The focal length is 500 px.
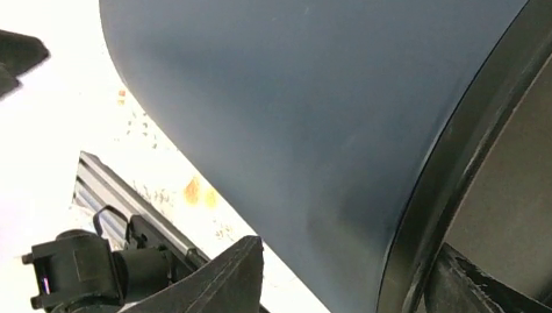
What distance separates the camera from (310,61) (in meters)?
0.13

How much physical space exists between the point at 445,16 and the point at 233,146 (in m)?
0.09

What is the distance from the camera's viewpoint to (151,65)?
202 millimetres

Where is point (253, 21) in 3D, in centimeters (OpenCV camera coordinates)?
(-0.6, -3.9, 15.1)

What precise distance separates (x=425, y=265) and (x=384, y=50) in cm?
5.2

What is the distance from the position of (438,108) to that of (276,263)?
1.349 ft

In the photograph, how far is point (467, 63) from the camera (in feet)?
0.33

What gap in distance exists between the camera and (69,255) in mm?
533

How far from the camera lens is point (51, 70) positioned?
0.78 meters

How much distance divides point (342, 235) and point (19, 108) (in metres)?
0.75

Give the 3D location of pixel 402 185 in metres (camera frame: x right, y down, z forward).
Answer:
(0.029, 0.007, 0.113)

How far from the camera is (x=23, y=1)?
2.393 feet

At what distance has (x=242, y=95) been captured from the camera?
15.8cm

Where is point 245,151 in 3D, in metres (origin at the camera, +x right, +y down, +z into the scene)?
(-0.009, -0.001, 0.164)

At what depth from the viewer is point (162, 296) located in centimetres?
10.0

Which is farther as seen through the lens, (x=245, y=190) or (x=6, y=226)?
(x=6, y=226)

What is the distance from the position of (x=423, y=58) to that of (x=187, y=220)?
0.54 m

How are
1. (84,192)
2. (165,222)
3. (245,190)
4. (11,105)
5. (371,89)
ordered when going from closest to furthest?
1. (371,89)
2. (245,190)
3. (165,222)
4. (11,105)
5. (84,192)

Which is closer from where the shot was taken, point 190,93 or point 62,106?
point 190,93

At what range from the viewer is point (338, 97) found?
127mm

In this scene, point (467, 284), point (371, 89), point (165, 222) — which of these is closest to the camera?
point (467, 284)

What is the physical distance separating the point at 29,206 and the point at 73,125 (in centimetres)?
14.5

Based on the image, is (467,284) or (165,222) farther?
(165,222)
